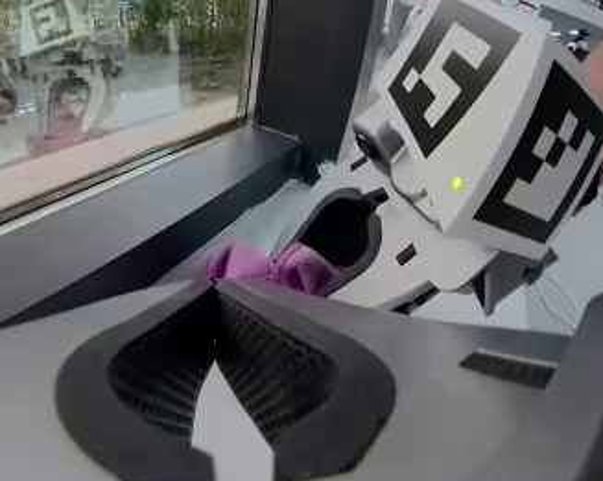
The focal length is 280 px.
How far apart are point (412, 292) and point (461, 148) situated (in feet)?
0.20

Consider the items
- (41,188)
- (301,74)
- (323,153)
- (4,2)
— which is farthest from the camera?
(323,153)

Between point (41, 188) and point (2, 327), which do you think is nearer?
point (2, 327)

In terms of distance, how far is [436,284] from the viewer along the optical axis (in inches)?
4.52

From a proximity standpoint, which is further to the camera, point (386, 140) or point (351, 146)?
point (351, 146)

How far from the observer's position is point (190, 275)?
209mm

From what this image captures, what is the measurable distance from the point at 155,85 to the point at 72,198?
0.412ft

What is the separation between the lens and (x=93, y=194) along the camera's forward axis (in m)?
0.17

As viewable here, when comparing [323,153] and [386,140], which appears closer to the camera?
[386,140]

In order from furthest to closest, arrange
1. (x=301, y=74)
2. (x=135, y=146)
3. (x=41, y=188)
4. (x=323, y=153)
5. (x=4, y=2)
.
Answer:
(x=323, y=153) > (x=301, y=74) > (x=135, y=146) > (x=41, y=188) > (x=4, y=2)

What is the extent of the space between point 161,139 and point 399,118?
215 mm

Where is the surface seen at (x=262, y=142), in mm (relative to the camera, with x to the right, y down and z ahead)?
(-39, -106, 293)

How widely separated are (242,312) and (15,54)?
201 mm

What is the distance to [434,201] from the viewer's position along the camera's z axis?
92 mm

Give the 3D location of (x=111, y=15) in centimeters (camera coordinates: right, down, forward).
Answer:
(-13.1, -15.9, 12.3)

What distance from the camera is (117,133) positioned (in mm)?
188

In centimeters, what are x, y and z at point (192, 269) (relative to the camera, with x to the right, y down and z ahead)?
(-8.2, 2.6, 21.3)

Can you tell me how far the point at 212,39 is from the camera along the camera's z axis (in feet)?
0.72

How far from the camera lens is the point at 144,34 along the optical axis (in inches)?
6.14

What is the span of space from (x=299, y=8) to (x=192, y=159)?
0.639ft

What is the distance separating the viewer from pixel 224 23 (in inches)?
8.56

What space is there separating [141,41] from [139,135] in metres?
0.09

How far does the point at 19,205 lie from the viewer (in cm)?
13.1
